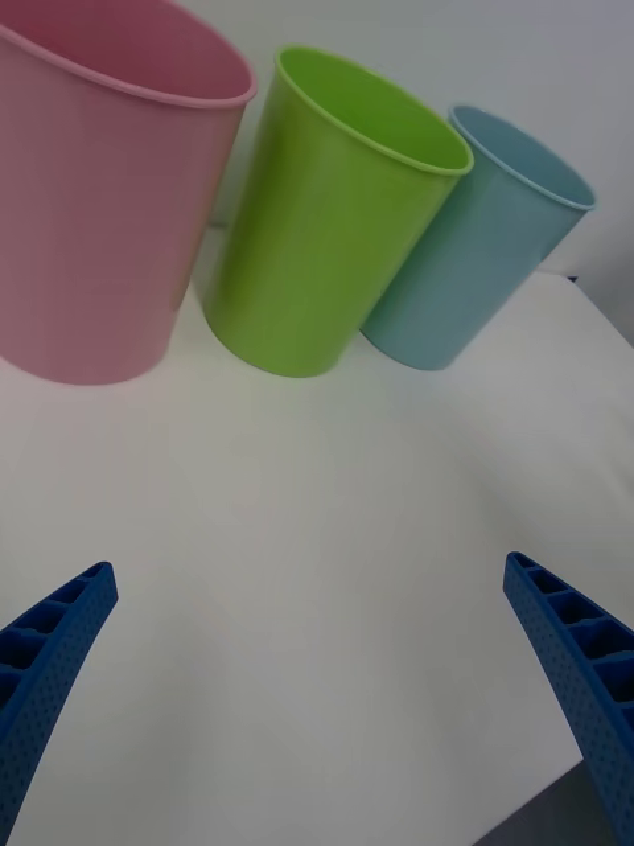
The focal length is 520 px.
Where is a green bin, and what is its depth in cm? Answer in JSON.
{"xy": [337, 180], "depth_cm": 35.1}
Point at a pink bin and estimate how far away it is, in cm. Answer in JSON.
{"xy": [112, 151], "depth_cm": 26.2}
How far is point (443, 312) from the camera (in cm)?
52.9
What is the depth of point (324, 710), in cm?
31.9
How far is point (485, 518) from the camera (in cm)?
48.3
